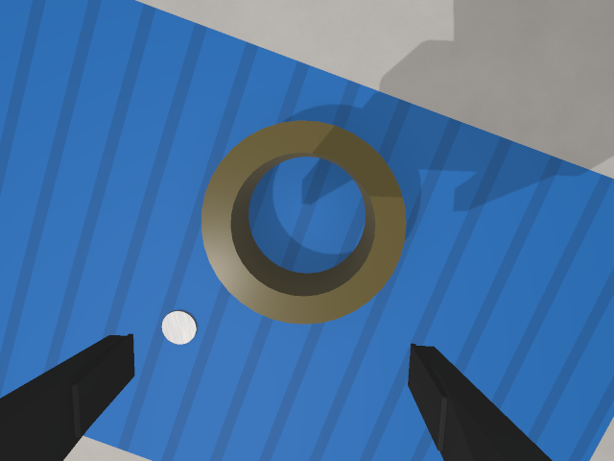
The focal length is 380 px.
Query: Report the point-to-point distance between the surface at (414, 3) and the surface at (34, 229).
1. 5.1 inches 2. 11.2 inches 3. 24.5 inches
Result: 2
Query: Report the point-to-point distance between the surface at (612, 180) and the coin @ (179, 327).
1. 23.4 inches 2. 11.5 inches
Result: 2
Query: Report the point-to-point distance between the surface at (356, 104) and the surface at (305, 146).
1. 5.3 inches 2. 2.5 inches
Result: 2
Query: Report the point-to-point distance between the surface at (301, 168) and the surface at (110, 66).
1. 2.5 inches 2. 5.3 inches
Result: 2
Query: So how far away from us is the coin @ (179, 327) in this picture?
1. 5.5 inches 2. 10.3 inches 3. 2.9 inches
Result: 2
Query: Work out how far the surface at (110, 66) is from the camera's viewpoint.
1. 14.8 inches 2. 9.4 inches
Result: 2
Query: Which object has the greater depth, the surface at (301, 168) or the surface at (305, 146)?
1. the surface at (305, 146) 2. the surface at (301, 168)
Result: 2
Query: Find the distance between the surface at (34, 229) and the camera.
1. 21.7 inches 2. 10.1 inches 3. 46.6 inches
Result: 2
